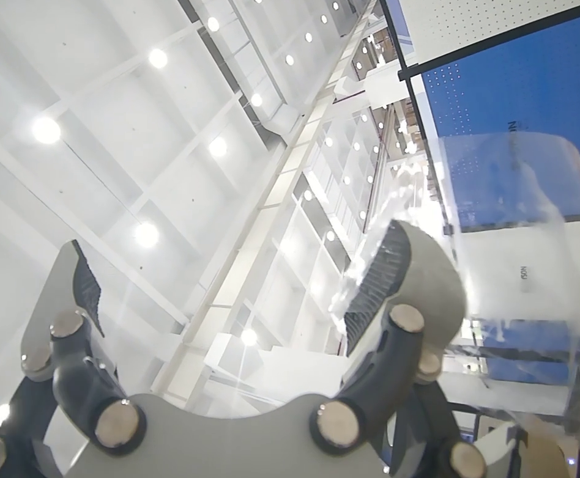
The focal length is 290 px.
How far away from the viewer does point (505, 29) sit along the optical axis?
1.68m

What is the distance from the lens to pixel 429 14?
171.4cm

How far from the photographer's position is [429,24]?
5.735 feet

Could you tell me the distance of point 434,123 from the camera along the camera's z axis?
6.985 feet

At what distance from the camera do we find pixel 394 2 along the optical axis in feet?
5.62

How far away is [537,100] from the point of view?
1.87 m

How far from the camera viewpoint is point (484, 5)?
5.315 feet
